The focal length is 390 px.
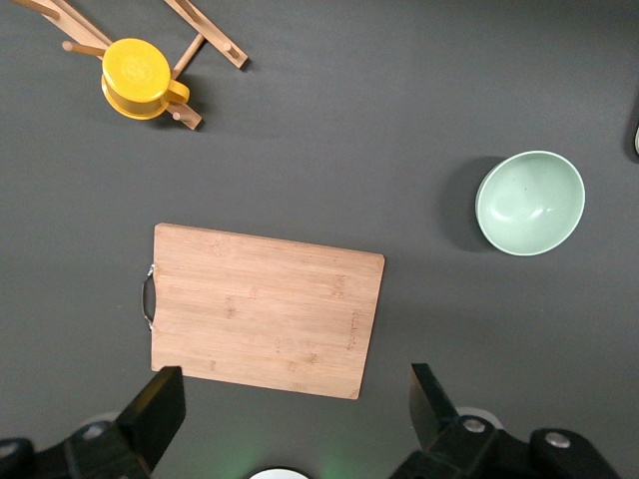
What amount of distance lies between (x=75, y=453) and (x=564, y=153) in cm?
59.9

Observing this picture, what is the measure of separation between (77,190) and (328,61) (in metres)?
0.40

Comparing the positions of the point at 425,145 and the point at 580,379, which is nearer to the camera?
the point at 425,145

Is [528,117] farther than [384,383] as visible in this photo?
No

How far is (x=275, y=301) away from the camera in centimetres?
56.7

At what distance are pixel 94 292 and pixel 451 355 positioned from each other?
556 millimetres

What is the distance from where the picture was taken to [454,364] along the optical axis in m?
0.60

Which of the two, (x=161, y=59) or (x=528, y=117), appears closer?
(x=161, y=59)

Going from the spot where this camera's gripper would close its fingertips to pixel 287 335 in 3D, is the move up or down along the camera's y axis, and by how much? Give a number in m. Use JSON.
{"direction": "down", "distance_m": 0.076}

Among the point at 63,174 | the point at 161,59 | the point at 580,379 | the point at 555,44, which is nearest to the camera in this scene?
the point at 161,59

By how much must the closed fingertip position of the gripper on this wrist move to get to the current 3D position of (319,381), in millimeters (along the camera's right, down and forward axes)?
(5, 152, 436)

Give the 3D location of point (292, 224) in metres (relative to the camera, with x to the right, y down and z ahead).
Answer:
(-0.043, -0.028, 0.551)

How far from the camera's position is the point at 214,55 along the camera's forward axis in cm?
49.9

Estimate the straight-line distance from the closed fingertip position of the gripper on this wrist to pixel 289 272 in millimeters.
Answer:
393

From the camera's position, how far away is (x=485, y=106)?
0.51 m

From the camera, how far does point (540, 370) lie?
0.60m

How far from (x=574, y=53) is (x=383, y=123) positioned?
254 millimetres

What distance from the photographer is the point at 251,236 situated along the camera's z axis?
551 mm

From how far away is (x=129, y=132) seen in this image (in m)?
0.53

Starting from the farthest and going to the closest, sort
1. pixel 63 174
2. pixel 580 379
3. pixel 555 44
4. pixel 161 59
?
pixel 580 379, pixel 63 174, pixel 555 44, pixel 161 59

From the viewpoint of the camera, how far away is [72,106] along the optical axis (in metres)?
0.52

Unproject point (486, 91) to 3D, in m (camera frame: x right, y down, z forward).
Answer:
(0.214, -0.199, 0.501)

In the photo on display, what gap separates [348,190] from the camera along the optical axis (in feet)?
1.76

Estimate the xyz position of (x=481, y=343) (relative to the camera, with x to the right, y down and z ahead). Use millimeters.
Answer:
(243, 153, 589)

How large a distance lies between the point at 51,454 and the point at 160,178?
1.598ft

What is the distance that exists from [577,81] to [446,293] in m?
0.33

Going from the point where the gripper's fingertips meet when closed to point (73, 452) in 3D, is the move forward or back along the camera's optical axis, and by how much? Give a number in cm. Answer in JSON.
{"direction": "back", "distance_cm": 6.7}
